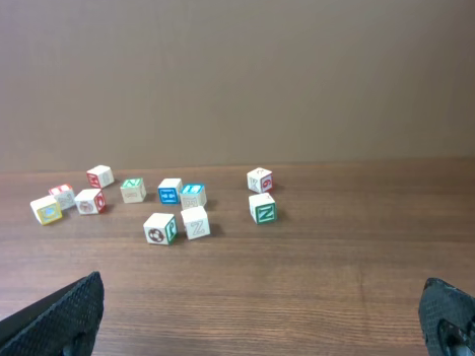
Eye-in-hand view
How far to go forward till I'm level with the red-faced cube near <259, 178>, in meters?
about 0.400m
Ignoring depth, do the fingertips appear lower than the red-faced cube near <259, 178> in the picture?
yes
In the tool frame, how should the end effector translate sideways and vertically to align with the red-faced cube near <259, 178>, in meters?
left by 0.007m, down by 0.153m
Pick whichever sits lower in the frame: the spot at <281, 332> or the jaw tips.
the spot at <281, 332>
